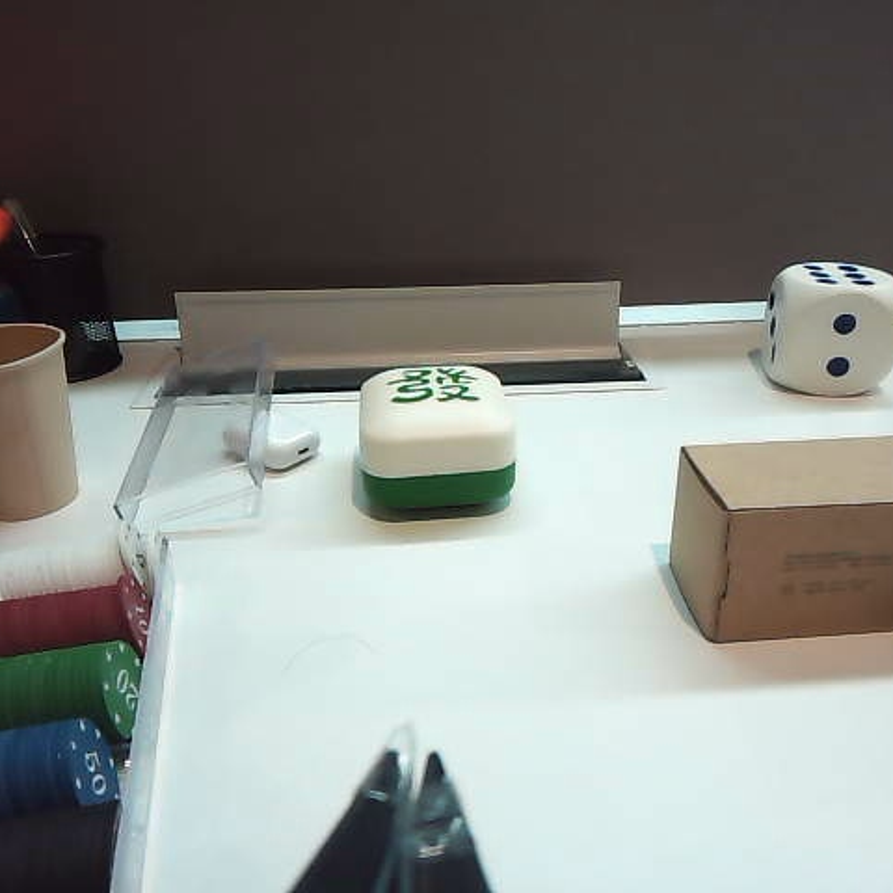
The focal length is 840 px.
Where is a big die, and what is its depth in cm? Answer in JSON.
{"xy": [832, 317], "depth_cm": 60.6}
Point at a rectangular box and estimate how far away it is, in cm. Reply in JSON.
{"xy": [802, 538], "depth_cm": 35.8}
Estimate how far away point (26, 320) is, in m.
0.646
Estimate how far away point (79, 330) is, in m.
0.669
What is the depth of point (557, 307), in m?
0.728
